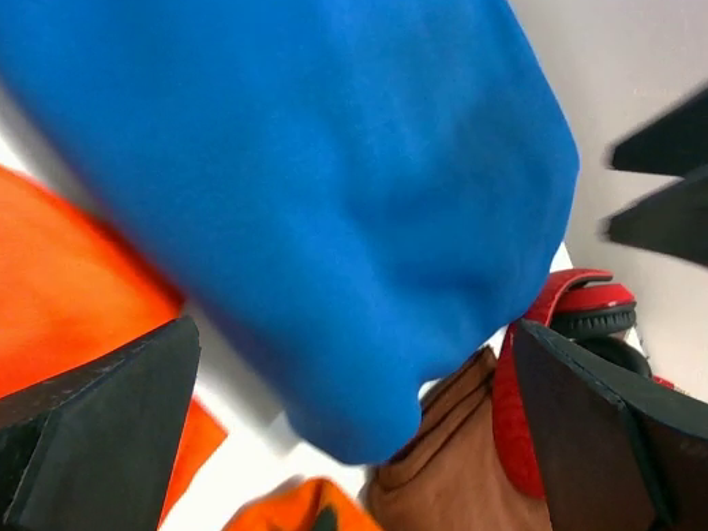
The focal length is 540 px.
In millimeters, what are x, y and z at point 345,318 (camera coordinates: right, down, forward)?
(-3, 23, 231)

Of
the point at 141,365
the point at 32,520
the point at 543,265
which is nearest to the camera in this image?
the point at 32,520

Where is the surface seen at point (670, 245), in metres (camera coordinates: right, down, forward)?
(0.138, -0.009, 0.224)

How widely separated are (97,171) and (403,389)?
15.8 centimetres

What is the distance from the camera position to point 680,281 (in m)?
0.57

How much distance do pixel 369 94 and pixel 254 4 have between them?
0.06 meters

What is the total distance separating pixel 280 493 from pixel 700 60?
45.2 cm

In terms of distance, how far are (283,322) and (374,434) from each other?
69mm

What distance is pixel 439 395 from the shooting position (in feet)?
1.19

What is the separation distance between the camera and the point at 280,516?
10.32 inches

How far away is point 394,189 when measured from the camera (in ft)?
0.86

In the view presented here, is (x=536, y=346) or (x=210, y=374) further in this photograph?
(x=210, y=374)

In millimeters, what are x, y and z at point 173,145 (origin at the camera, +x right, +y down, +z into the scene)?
(-67, -45, 203)

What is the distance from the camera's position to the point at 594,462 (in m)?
0.09

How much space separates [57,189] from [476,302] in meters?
0.22

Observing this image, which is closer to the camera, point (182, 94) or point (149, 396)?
point (149, 396)

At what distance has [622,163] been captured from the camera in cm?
29.8

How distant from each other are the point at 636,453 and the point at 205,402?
0.691 ft

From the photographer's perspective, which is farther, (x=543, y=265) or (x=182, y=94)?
(x=543, y=265)

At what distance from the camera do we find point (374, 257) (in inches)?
10.05

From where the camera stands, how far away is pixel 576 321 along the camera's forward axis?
0.40 m

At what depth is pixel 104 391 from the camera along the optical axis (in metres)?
0.10

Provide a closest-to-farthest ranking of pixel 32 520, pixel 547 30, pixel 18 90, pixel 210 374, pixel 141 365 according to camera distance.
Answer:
pixel 32 520, pixel 141 365, pixel 18 90, pixel 210 374, pixel 547 30
